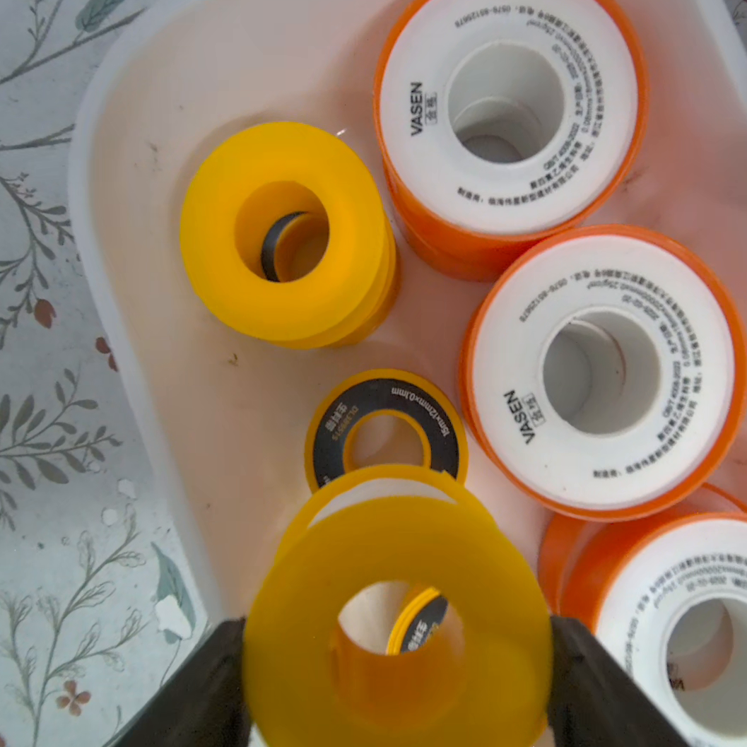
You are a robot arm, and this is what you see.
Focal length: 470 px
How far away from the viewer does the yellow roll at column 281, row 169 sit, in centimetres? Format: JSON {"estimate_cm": 14}
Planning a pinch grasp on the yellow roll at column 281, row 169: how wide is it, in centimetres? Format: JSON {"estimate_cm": 6}
